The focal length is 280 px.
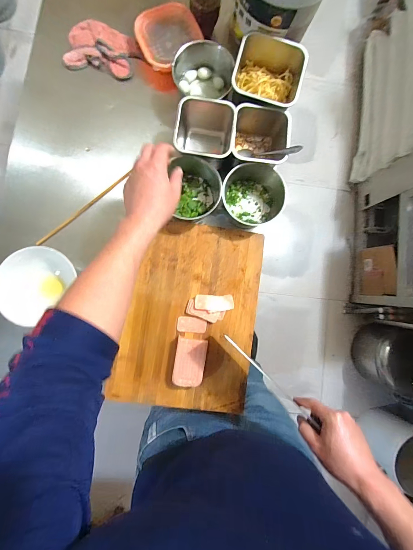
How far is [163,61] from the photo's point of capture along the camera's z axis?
2.088 ft

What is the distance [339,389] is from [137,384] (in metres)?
1.296

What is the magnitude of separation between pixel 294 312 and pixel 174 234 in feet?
3.568

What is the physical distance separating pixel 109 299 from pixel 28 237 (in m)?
0.394

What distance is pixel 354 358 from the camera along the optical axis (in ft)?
4.987

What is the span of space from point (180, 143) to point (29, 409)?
583 millimetres

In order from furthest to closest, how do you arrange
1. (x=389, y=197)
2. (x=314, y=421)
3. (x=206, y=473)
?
(x=389, y=197), (x=314, y=421), (x=206, y=473)

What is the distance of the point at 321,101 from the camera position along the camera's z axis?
153.8 centimetres

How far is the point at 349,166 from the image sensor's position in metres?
1.541

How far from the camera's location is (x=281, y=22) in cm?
55.7

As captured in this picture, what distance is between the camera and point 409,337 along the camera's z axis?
1211mm

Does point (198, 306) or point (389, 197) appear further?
point (389, 197)

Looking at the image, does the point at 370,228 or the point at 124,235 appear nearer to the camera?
the point at 124,235

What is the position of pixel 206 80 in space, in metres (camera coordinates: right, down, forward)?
(0.001, -0.452, 0.645)

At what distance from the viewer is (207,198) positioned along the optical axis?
2.123 feet

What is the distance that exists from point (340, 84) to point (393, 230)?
0.863 metres

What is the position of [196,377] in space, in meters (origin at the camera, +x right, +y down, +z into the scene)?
(-0.020, 0.213, 0.575)

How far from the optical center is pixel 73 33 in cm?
62.8

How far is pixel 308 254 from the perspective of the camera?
5.249ft

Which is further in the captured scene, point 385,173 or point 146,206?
point 385,173

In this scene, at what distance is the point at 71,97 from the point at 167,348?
1.998 ft

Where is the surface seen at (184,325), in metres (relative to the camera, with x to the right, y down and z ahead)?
(-0.048, 0.111, 0.609)

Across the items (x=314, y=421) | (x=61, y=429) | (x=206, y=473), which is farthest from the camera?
(x=314, y=421)
